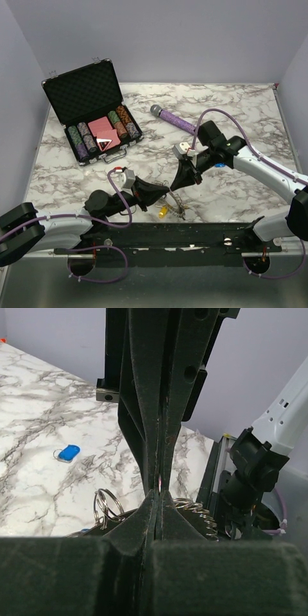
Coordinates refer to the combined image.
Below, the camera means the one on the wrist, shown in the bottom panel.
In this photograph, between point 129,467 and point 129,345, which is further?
point 129,467

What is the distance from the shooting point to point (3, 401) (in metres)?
0.52

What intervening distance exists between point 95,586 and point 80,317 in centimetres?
81.9

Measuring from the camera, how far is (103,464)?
464 mm

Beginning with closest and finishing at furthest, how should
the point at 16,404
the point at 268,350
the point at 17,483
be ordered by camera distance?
the point at 17,483
the point at 16,404
the point at 268,350

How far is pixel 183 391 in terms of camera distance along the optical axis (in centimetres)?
14.3

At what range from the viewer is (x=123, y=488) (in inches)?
16.88

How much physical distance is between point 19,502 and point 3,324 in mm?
703

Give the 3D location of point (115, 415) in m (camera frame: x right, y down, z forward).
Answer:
(-0.095, -0.115, 0.629)

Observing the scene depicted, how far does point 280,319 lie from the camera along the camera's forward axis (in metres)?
0.56

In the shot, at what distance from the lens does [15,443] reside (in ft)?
1.42

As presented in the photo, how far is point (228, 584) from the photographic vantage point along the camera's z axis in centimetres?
3.0

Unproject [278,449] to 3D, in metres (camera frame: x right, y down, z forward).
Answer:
(0.192, -0.019, 0.374)

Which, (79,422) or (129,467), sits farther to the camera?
(79,422)

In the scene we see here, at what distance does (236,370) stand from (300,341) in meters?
0.16

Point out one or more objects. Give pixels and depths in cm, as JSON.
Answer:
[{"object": "blue key", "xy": [67, 453], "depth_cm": 45.0}]

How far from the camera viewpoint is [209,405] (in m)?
0.71

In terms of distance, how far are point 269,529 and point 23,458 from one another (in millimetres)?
454
